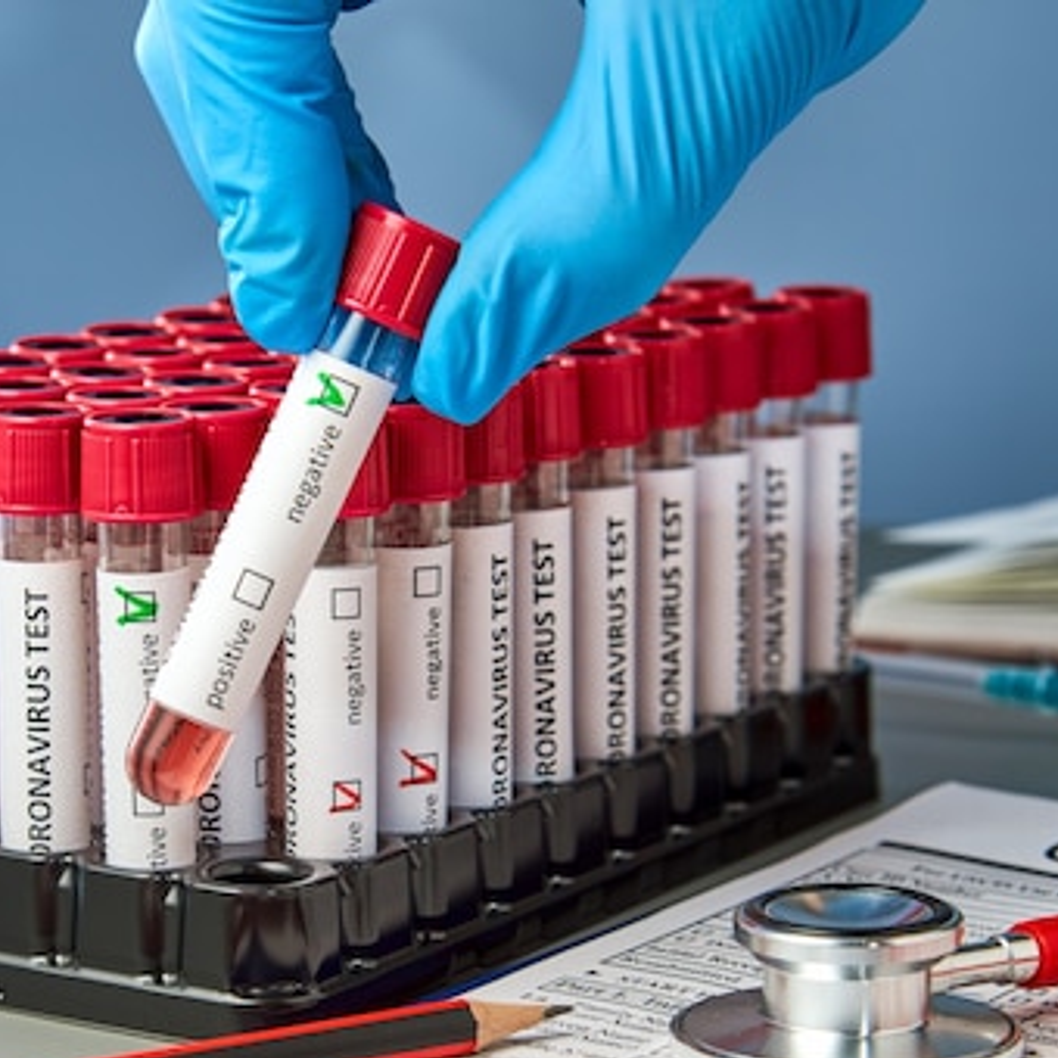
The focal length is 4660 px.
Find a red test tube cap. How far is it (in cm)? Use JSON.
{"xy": [393, 269], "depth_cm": 62.5}
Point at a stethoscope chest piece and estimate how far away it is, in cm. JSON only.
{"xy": [847, 1000], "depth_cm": 61.4}
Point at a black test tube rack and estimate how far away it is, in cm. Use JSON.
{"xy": [325, 910], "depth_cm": 64.1}
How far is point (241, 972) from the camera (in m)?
0.637
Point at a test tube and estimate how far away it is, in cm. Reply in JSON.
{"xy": [287, 505], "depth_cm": 61.4}
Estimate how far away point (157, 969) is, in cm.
64.6
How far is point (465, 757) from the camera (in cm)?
67.8
